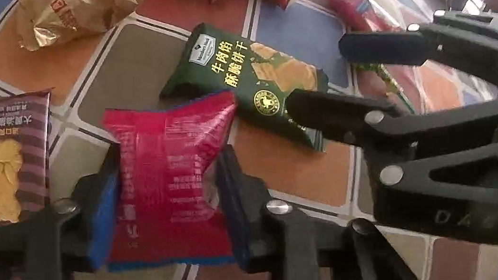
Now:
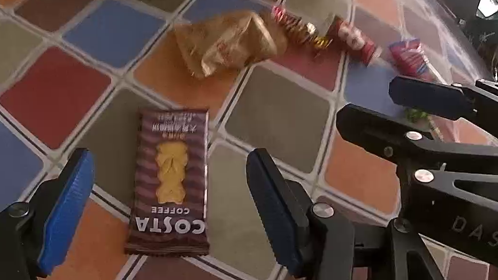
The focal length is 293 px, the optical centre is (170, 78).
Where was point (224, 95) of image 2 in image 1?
[80, 69]
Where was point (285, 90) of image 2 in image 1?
[165, 51]
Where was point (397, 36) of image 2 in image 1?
out of view
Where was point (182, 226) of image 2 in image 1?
hidden
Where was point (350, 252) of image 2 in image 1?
on the gripper
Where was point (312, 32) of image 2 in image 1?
out of view
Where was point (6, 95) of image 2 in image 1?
out of view
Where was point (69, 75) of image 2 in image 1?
out of view
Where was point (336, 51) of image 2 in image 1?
out of view
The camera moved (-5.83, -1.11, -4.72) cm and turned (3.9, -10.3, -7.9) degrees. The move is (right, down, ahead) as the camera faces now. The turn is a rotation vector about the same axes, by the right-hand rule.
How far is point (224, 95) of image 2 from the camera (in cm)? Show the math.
In image 1: (80, 69)
Lens distortion: small
Without the rotation = (80, 69) rotated by (-3.9, 10.3, 7.9) degrees = (136, 81)
Disparity in x = 136 - 224 = -88 px
Pixels from centre = 136 - 170 = -34 px
Depth = (focal length * move right - pixels from centre * move ahead) / disparity = (293 * (-5.83) - (-34) * (-4.72)) / (-88) = (-1708.19 - 160.48) / (-88) = -1868.67 / (-88) = 21.2 cm
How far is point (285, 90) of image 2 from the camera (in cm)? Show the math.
In image 1: (165, 51)
Lens distortion: too large to triangulate
Depth ~ 20.7 cm
